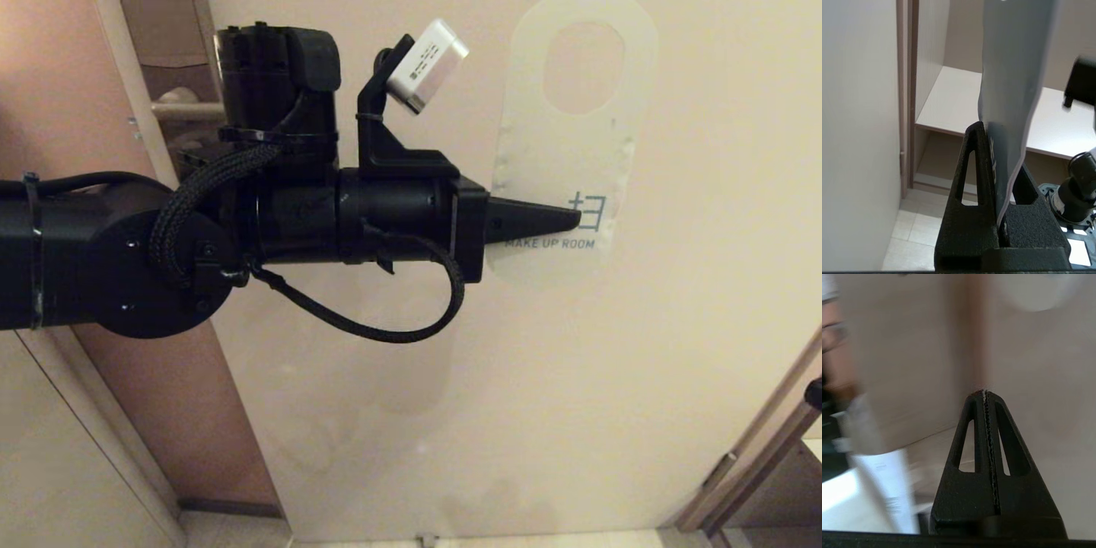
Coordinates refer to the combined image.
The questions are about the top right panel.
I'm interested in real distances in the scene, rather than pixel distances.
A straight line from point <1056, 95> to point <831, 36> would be 43.0 inches long.
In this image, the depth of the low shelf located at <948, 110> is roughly 39.7 inches.
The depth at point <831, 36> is 14.9 inches.
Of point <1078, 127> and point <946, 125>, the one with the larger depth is point <1078, 127>.
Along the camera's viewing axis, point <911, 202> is 46.5 inches out.
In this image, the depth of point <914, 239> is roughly 41.9 inches.
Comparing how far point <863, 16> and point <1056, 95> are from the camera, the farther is point <1056, 95>.
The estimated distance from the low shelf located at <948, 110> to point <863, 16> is 22.6 inches.
